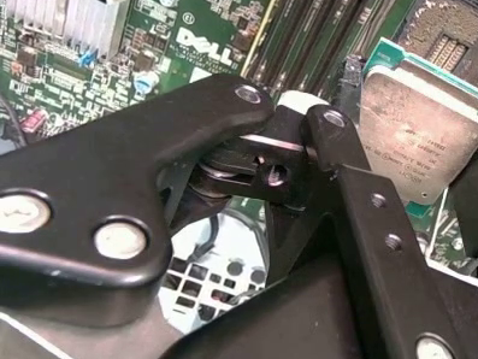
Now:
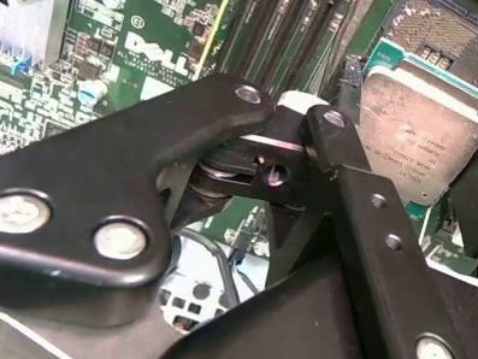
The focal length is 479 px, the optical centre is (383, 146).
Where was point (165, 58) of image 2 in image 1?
[212, 50]
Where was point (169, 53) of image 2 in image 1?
[215, 45]
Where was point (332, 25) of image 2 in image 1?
[361, 18]
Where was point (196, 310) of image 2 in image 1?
[231, 285]
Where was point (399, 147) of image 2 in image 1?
moved
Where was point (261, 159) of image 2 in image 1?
on the gripper
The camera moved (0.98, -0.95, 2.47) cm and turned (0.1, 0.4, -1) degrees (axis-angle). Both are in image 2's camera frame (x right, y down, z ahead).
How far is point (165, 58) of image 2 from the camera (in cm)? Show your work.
Match in image 1: (212, 50)
Lens distortion: small
With the camera's turn undone = (212, 50) rotated by (-0.1, -0.4, 1) degrees = (210, 48)
Shift in x = 210 - 165 = 45 px
Pixels from centre = 210 - 383 = -173 px
Depth = (focal length × move right - pixels from centre × move ahead) / shift = (479 × 0.98 - (-173) × 2.47) / 45 = (469.42 - (-427.31)) / 45 = 896.73 / 45 = 19.9 cm
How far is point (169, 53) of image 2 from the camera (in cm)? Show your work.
Match in image 1: (215, 45)
Lens distortion: small
With the camera's turn undone = (215, 45) rotated by (-0.1, -0.4, 1) degrees = (213, 43)
Shift in x = 213 - 169 = 44 px
Pixels from centre = 213 - 383 = -170 px
Depth = (focal length × move right - pixels from centre × move ahead) / shift = (479 × 0.98 - (-170) × 2.47) / 44 = (469.42 - (-419.9)) / 44 = 889.32 / 44 = 20.2 cm
